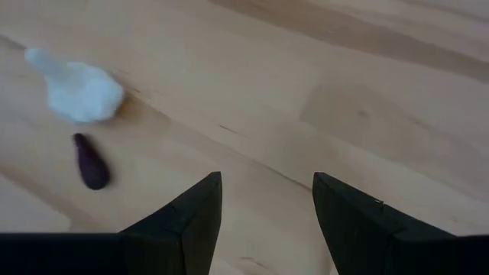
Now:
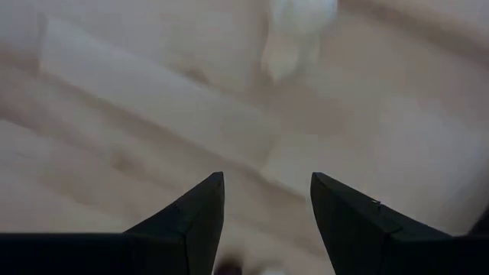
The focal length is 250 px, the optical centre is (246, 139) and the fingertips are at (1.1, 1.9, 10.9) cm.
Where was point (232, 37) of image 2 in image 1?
[295, 258]
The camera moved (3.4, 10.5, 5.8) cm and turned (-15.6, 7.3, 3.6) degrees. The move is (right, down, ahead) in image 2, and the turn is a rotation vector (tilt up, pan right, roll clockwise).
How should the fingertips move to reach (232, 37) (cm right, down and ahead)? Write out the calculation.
Same point in image 1: (295, 258)
Lens distortion: small
Without the rotation = (295, 258) rotated by (15.6, -7.3, -3.6) degrees = (264, 179)
Shift in y = 179 − 37 = 142 px
Pixels from centre = 179 − 139 = 40 px
Depth = (focal length × move down − pixels from centre × move ahead) ÷ shift = (250 × 10.5 − 40 × 5.8) ÷ 142 = (2625 − 232) ÷ 142 = 2393 ÷ 142 = 16.9 cm
Right of the camera = (x − centre x) × depth ÷ focal length = (232 − 246) × 16.9 ÷ 250 = -0.9 cm
Down from the camera = (y − centre y) × depth ÷ focal length = (37 − 139) × 16.9 ÷ 250 = -6.9 cm
From the fingertips = (right, down, depth) − fingertips = (-0.9, -6.9, 16.9) − (1.1, 1.9, 10.9) = (-2.0, -8.8, 6.0) cm
Would the fingertips close on that exact spot? no
